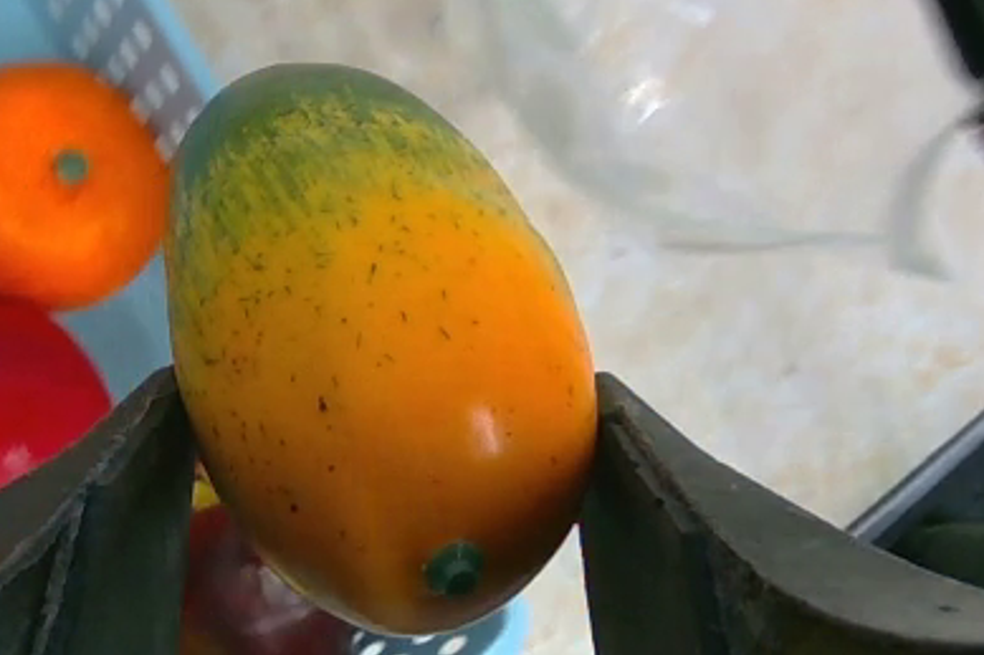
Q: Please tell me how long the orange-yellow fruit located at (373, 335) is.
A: 8.2 centimeters.
